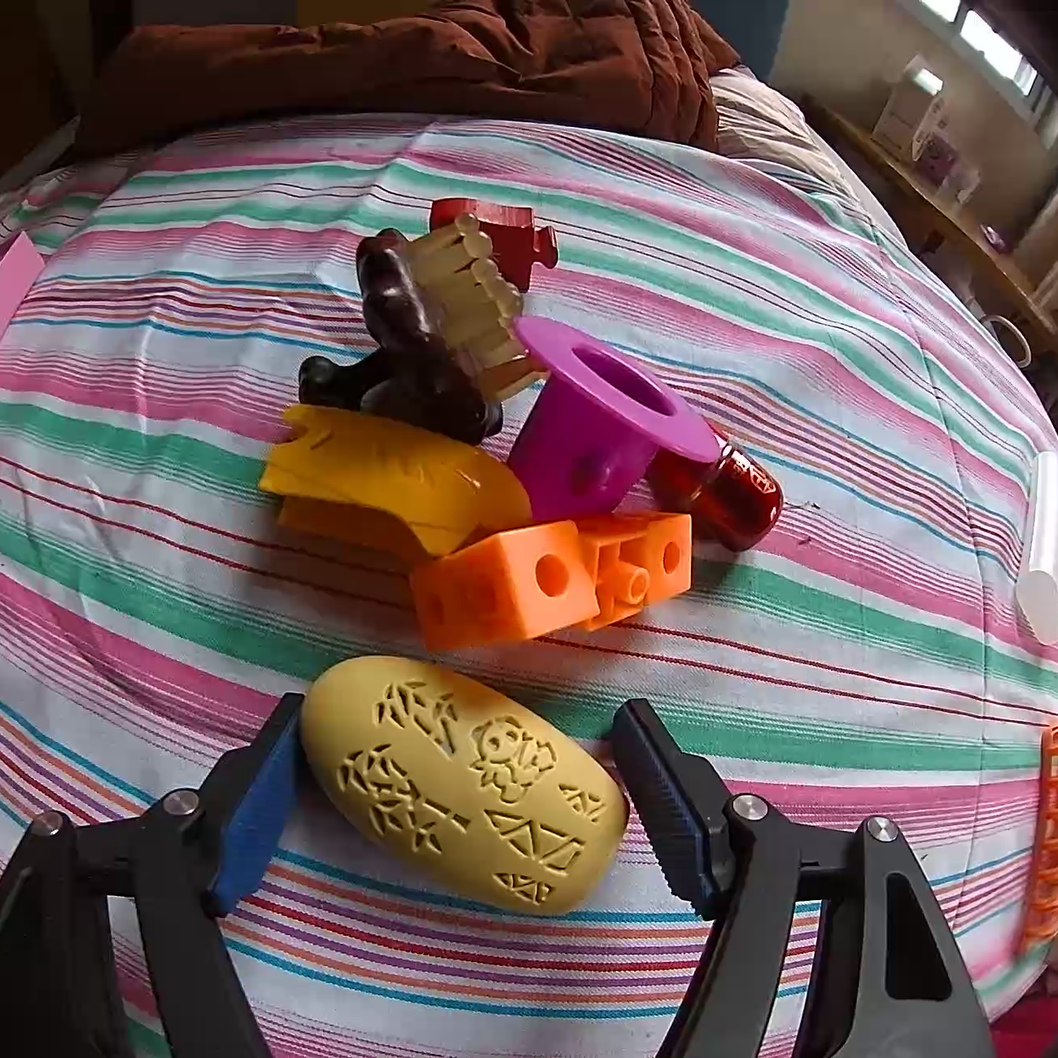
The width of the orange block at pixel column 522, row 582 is 1.9 cm.
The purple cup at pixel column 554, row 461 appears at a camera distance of 11.0 cm.
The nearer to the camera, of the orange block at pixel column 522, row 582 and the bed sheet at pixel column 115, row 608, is the orange block.
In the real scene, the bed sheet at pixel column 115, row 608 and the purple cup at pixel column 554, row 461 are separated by 12.5 cm, point to point.
